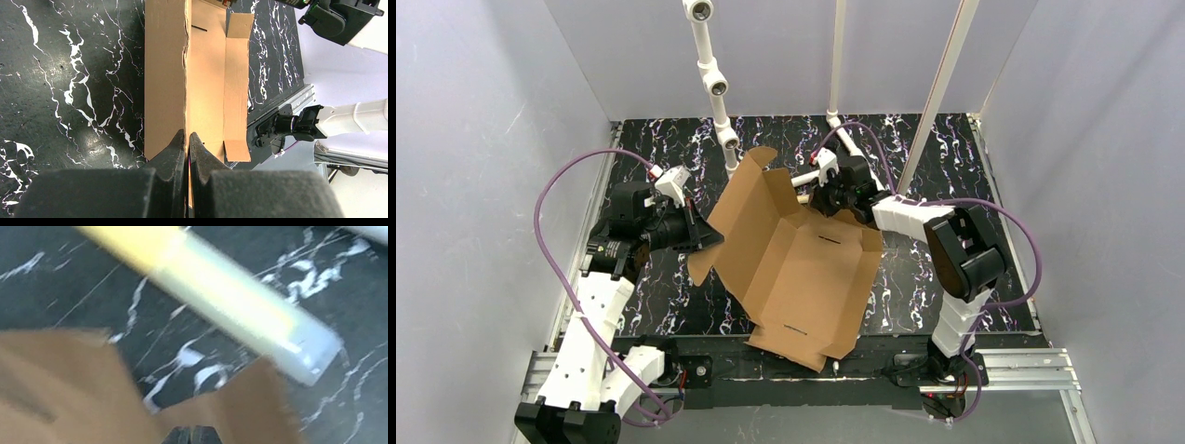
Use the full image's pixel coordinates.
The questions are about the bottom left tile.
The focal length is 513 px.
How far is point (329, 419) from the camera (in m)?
0.20
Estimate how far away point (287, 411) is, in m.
0.20
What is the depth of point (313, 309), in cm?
20.5
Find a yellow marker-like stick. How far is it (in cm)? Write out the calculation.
Pixel: (204, 279)
Opposite edges: (186, 304), (222, 253)
Span in the image = sqrt((222 - 186)^2 + (304 - 253)^2) = 62 px
True span ≈ 2.4 cm
Distance = focal length * true span / span in the image = 513 * 2.4 / 62 = 19.9 cm
